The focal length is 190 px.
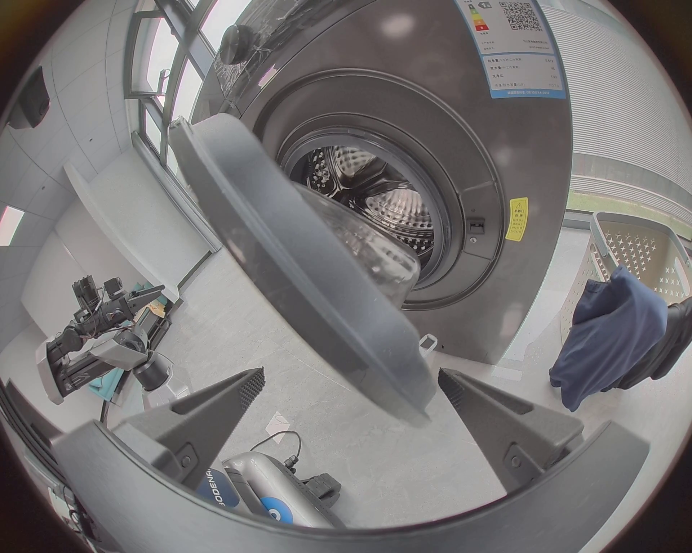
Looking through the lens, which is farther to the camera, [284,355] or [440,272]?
[284,355]

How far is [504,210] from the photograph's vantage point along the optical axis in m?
0.154

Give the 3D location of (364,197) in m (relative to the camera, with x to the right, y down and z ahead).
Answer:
(0.060, -0.271, 0.610)

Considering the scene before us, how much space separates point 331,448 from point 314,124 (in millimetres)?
765

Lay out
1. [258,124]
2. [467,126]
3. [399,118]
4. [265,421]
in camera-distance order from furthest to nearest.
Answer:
1. [265,421]
2. [258,124]
3. [399,118]
4. [467,126]

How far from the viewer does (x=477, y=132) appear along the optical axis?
0.116 meters

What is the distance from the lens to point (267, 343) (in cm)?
89.3

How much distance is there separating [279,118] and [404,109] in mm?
169

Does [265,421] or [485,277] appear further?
[265,421]

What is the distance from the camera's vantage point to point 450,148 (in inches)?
5.68

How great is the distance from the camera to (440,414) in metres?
0.406

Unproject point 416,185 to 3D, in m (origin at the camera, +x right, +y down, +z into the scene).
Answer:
(0.080, -0.105, 0.197)

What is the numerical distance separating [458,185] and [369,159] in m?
0.398

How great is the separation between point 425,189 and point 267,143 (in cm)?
24.9

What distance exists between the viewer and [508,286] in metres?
0.217

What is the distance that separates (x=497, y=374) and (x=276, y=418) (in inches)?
29.91

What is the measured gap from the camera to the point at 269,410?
62.0 centimetres

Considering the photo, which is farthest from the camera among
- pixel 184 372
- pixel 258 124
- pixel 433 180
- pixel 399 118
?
pixel 184 372

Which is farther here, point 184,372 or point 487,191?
point 184,372

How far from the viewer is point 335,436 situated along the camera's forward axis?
0.475m

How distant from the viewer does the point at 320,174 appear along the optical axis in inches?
21.81

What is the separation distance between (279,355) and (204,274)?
2.572m

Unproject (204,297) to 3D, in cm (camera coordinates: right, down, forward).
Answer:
(-164.7, 24.2, 184.7)
